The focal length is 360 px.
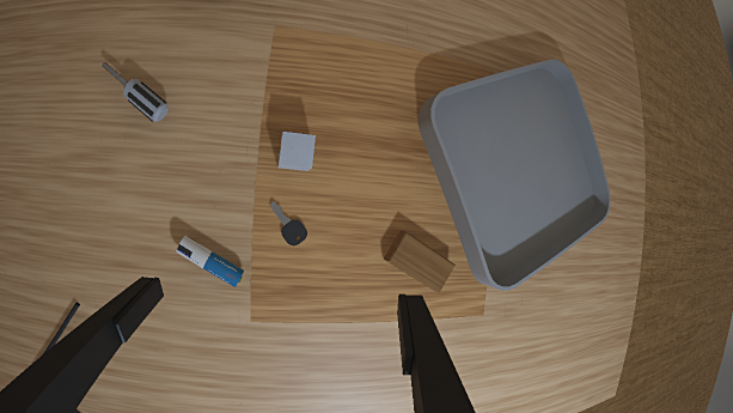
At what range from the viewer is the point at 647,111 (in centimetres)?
163.1

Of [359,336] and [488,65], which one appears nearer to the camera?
[359,336]

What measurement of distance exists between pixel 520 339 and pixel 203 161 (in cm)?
43.0

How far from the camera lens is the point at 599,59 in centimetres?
47.2

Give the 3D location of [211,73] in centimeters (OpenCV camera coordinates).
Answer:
(-15.3, -13.1, 31.5)

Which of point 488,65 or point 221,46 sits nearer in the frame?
point 221,46

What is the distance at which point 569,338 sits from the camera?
0.448 m

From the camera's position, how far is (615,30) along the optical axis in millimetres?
493

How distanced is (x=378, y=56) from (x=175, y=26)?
0.220 meters

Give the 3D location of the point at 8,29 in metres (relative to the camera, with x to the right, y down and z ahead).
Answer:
(-0.427, -0.212, 0.235)

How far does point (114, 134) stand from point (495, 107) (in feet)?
1.384

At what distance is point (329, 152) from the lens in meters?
0.349

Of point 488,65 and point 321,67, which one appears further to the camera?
point 488,65

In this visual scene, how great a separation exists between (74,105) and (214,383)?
32.2cm

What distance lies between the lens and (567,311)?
1.456 feet

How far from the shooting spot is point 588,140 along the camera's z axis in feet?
1.399

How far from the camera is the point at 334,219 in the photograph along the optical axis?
35.0 centimetres

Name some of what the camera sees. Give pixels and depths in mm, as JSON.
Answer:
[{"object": "screwdriver", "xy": [141, 96], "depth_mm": 277}, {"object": "battery", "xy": [209, 261], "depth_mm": 300}, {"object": "block", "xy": [297, 151], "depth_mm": 311}, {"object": "tray", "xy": [517, 169], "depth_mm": 410}, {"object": "key", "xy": [289, 228], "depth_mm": 334}]
